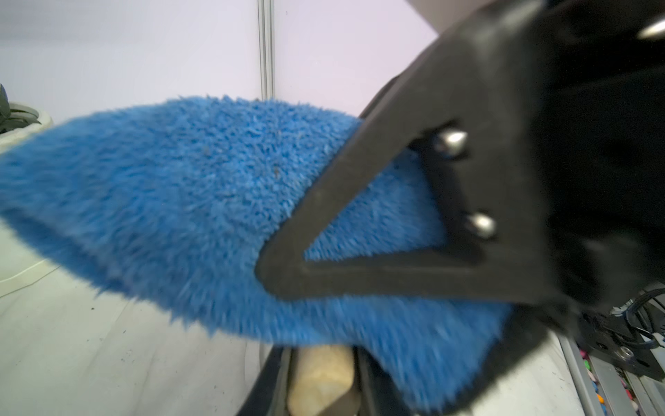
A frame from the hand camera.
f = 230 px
From the camera, how far is the surface at column 567, row 364, in cm? No need to be exact.
=> around 25 cm
The surface at column 226, row 39 is how far from the camera, in cm? No need to be exact.
=> around 58 cm
what is distance of the surface at column 557, row 368 to the camera
Give it in cm. No need to be exact.
=> around 24 cm
Tell me: the surface at column 174, row 367 or the surface at column 66, row 202, which is nearer the camera?
=> the surface at column 66, row 202
Estimate the true distance between the surface at column 226, row 39 and the surface at column 567, row 364. Give it in cm. No need to be exact.
=> around 81 cm
Which is closest to the camera between the surface at column 74, row 24 and the surface at column 244, row 107?
=> the surface at column 244, row 107
Distance from the surface at column 66, row 202 to the surface at column 244, row 107, in cm? No need to be exact.
=> around 5 cm
